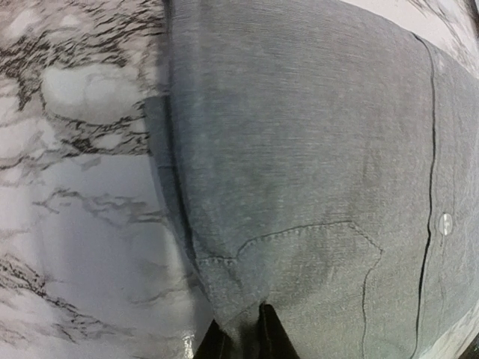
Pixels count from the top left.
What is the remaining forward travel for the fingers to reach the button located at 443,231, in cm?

5.7 cm.

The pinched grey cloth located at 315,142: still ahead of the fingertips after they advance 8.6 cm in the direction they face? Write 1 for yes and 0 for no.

0

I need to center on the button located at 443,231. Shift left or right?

Right.

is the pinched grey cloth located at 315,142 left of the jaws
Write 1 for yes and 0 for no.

0

